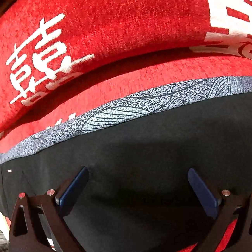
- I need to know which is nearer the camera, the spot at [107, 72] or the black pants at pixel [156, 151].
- The closer one is the black pants at pixel [156, 151].
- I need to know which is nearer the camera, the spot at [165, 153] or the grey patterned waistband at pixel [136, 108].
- The closer one is the spot at [165, 153].
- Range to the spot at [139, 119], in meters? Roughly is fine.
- Roughly 0.13 meters.
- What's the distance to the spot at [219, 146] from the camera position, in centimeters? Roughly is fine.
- 9 centimeters, roughly.
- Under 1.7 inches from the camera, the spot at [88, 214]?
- no
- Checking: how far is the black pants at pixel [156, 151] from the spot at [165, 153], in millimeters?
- It's about 9 millimeters.
